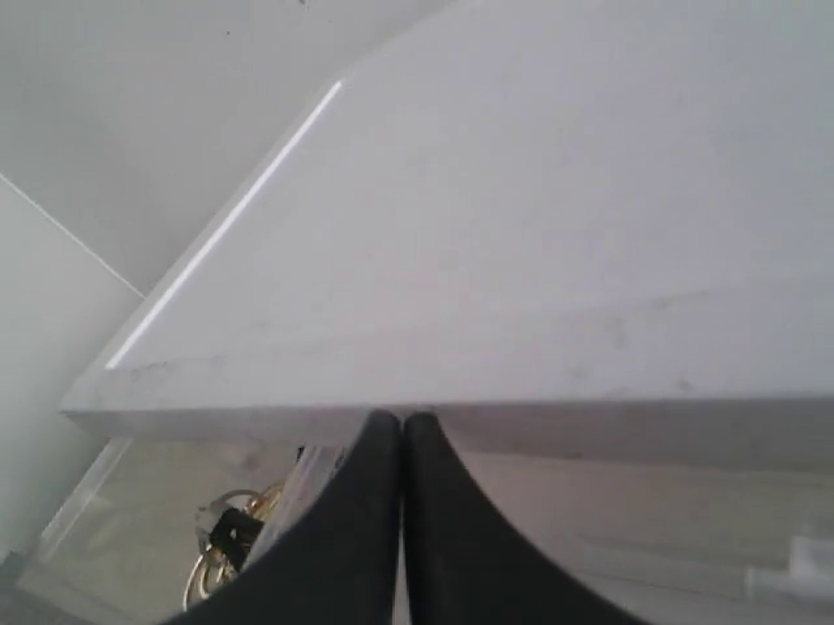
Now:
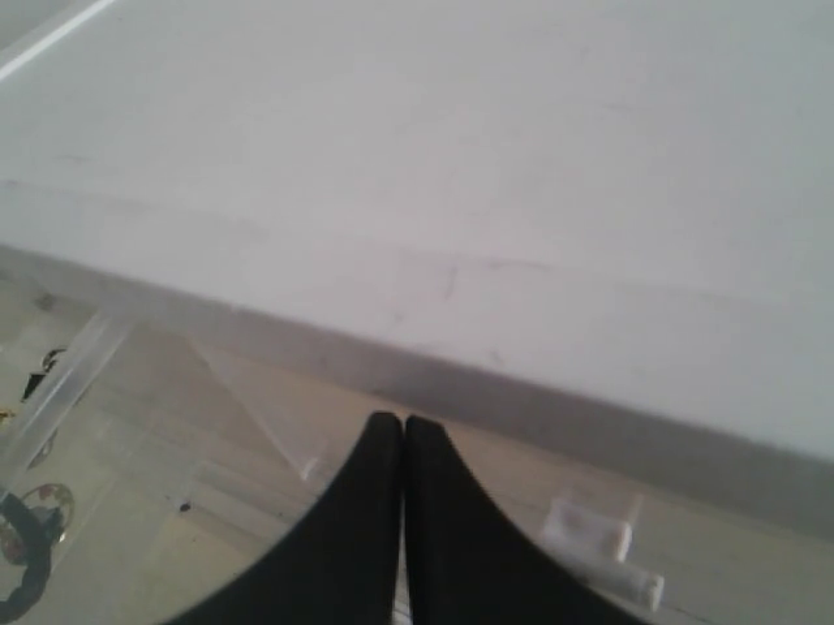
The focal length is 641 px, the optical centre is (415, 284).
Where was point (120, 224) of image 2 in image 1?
[291, 365]
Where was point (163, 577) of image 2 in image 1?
out of view
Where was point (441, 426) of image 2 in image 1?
on the gripper
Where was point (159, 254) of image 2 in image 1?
[323, 380]
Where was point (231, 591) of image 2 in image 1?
on the gripper
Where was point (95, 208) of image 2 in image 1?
[270, 358]
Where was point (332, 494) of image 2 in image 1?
on the gripper
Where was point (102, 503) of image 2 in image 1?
out of view
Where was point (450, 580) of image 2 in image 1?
on the gripper
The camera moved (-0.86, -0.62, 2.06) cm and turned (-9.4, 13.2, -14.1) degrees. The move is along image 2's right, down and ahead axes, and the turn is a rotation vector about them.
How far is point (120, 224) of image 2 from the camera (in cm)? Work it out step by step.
Same point in image 1: (291, 365)
Lens distortion: small
Without the rotation = (291, 365) rotated by (9.4, -13.2, 14.1) degrees = (125, 208)
Disparity in y = 208 - 224 = -16 px
Pixels from centre = 208 - 284 = -76 px
Depth = (focal length × move down - pixels from centre × move ahead) / disparity = (641 × (-0.62) - (-76) × 2.06) / (-16) = (-397.42 - (-156.56)) / (-16) = -240.86 / (-16) = 15.1 cm
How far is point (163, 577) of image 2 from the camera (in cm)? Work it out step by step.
Same point in image 1: out of view, so can't triangulate
Depth by eye ≈ 34.5 cm
